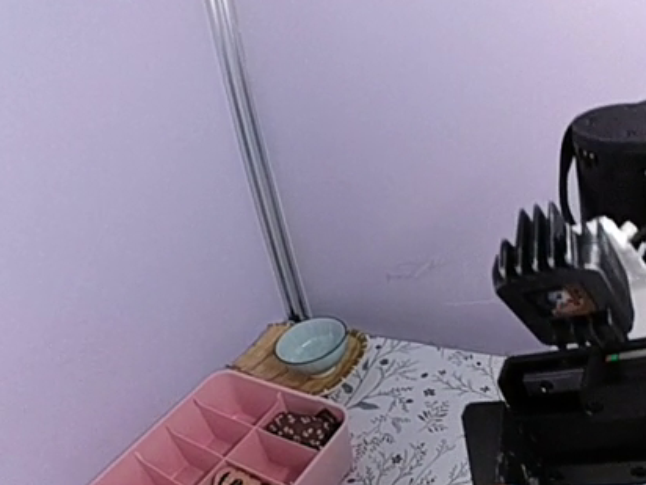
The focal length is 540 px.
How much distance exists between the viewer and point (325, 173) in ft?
2.827

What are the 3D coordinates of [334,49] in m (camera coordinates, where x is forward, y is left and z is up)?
(0.748, -0.013, 0.281)

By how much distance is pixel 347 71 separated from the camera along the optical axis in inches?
29.67

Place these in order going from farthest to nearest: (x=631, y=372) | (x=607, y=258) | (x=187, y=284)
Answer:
(x=187, y=284)
(x=631, y=372)
(x=607, y=258)

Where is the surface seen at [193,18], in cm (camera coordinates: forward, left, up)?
(77.8, 20.9, 35.0)

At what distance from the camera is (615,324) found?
15.6 centimetres

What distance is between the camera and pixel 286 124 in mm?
859

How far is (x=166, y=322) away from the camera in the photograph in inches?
30.54

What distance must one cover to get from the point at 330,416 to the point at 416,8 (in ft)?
1.740

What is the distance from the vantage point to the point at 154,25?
0.719 metres

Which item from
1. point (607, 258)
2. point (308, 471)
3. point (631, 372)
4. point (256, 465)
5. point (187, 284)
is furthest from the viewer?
point (187, 284)

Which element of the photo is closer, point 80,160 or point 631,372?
point 631,372

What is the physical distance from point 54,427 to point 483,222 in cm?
65.5

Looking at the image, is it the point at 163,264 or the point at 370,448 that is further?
the point at 163,264

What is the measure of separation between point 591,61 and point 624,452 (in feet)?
1.684

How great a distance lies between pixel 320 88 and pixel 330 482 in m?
0.555

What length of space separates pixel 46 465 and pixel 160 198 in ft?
1.336

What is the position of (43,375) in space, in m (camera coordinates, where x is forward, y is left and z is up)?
(0.606, 0.359, -0.166)

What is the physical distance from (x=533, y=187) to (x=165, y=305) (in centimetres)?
55.2

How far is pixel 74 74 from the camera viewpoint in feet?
2.041

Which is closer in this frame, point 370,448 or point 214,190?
point 370,448

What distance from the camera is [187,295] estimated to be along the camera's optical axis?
0.809 metres

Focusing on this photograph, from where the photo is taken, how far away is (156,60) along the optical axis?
2.393 feet
